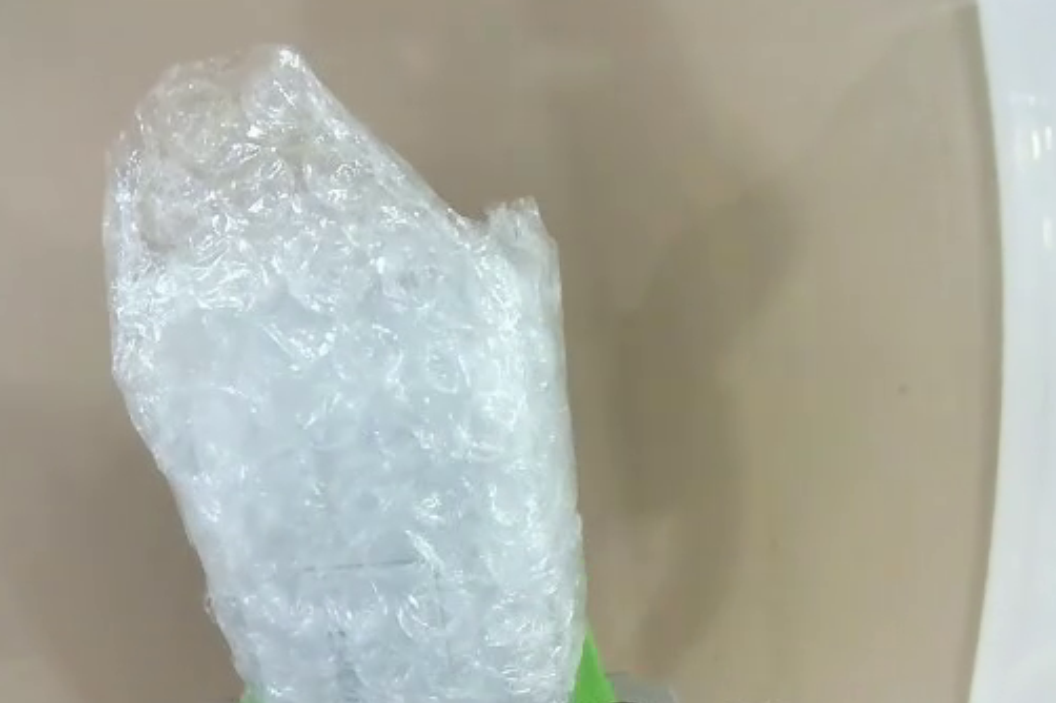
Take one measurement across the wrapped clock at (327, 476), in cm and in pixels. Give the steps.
True size ≈ 5.9 cm
Opposite edges: (171, 489), (572, 456)
Apparent size = √((572 - 171)² + (489 - 456)²) = 402 px
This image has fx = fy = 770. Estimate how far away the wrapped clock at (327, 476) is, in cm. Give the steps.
Depth = focal length · true size / apparent size = 770 · 5.9 / 402 = 11.3 cm
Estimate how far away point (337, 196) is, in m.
0.10
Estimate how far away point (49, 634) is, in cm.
19.9
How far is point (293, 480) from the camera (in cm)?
10.7
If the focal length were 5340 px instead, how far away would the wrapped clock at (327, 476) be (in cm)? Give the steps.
Depth = focal length · true size / apparent size = 5340 · 5.9 / 402 = 78.4 cm
